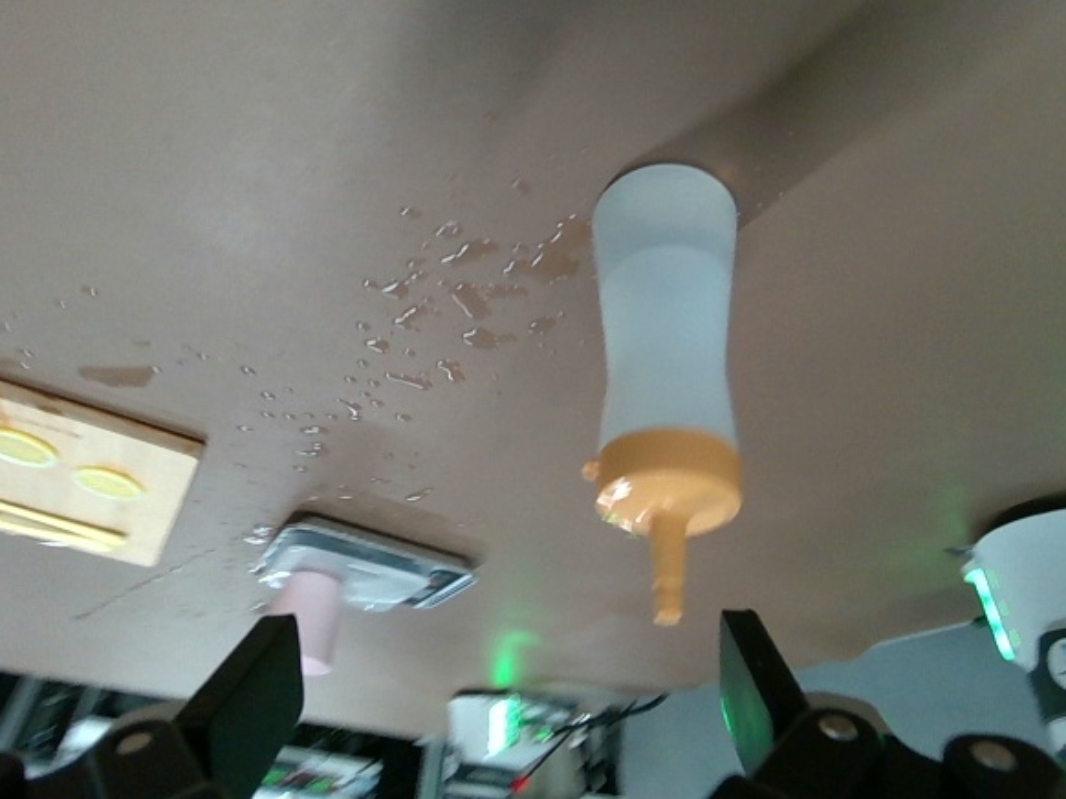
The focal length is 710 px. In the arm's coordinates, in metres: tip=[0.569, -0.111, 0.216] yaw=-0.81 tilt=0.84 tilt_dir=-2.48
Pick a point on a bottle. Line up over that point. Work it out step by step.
Bottle: at (665, 361)
Spot straight below the gripper: (586, 66)
Error right in the picture: about 0.041 m
Error up in the picture: about -0.058 m
Picture right, in the arm's axes = (cos(yaw), sin(yaw)) = (cos(-0.81), sin(-0.81)) = (0.689, -0.724)
Picture up, in the arm's axes = (-sin(yaw), cos(yaw)) = (0.724, 0.689)
Move = error right * picture right + error up * picture up = 0.041 * (0.689, -0.724) + (-0.058) * (0.724, 0.689) = (-0.014, -0.070) m
Goal = tip + move = (0.569, -0.111) + (-0.014, -0.070) = (0.555, -0.181) m
Length of the move = sqrt((-0.014)^2 + (-0.070)^2) = 0.071 m
Already lined up (within 0.02 m)? 0.071 >= 0.02, so no
